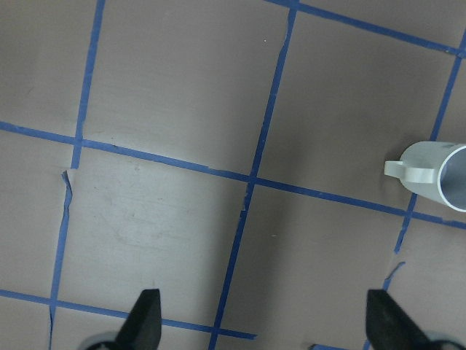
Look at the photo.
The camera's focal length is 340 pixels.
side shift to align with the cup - Right 8.8 inches.
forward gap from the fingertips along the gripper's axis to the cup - 9.7 inches.
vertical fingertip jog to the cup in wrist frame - Up 1.7 inches.
